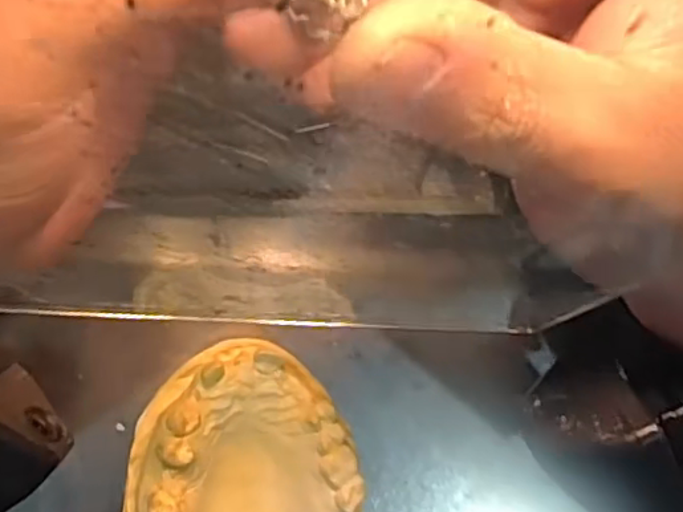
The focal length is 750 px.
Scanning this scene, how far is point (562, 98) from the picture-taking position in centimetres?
12.3

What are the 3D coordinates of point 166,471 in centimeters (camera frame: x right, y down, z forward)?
(-5.0, 6.2, 21.0)

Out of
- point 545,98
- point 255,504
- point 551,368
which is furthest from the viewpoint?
point 255,504

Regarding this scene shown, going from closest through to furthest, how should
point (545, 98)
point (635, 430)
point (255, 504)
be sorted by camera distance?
1. point (545, 98)
2. point (635, 430)
3. point (255, 504)

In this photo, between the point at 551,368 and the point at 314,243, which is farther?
the point at 314,243

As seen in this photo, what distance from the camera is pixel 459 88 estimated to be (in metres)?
0.115

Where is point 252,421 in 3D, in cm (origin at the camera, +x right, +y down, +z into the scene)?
(-2.7, 5.1, 22.8)

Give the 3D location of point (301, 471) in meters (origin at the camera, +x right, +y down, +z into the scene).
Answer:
(-0.013, 0.066, 0.229)

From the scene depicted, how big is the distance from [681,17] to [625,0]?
0.010m

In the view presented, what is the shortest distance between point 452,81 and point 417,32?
10 mm

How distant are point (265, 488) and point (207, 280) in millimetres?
68

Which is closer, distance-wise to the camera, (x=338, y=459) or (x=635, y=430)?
(x=635, y=430)

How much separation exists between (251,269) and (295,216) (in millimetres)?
23

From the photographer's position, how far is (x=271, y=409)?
0.224m

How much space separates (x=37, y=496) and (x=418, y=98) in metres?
0.193

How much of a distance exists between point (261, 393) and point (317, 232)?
0.199 ft

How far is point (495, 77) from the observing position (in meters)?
0.115

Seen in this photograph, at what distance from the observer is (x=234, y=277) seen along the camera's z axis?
0.800ft

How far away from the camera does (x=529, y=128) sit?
0.121 metres

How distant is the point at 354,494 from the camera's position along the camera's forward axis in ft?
0.741

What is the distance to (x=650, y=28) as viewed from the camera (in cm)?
13.6

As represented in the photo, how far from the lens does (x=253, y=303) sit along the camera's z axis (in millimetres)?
247
